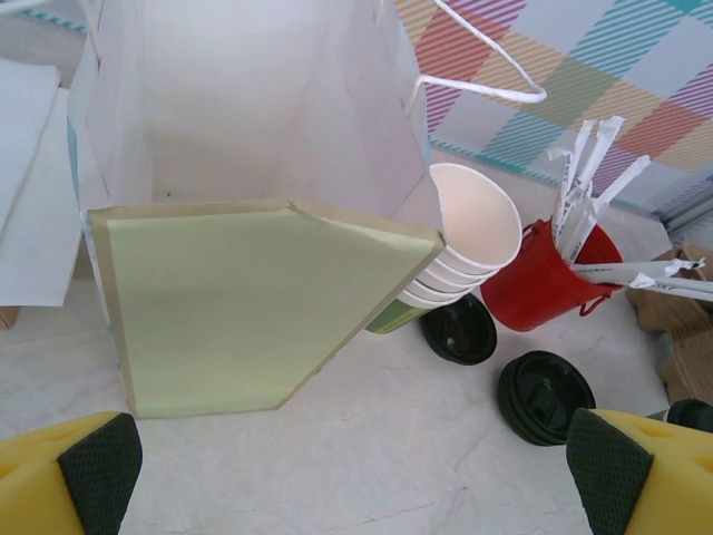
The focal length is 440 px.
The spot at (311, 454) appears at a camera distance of 14.0 inches.
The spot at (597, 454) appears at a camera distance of 3.3 inches.
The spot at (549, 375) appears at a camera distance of 17.8 inches.
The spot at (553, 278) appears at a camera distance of 16.9 inches.
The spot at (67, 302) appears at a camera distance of 13.3 inches.
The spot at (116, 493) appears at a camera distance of 3.3 inches.
